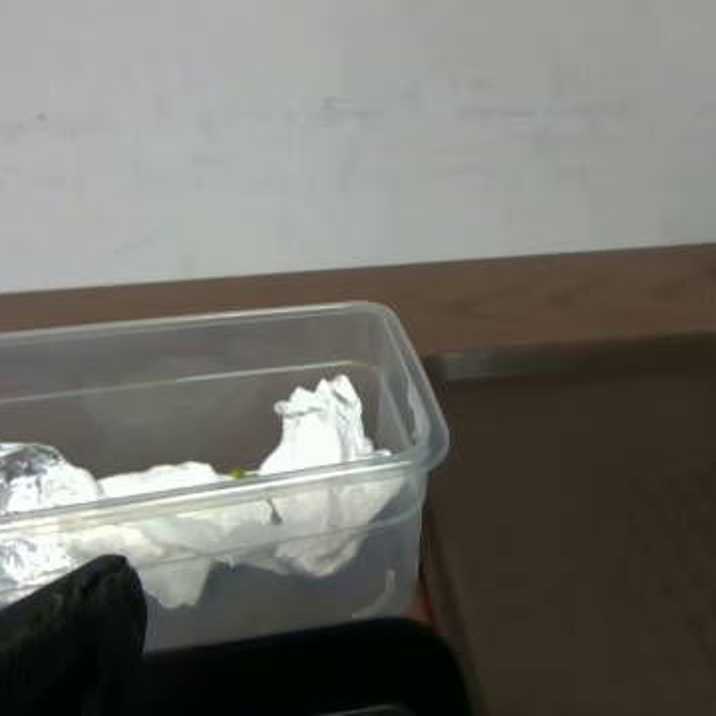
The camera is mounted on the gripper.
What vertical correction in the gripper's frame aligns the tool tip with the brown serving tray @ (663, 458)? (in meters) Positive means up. -0.152
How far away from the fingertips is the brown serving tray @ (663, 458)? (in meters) 0.324
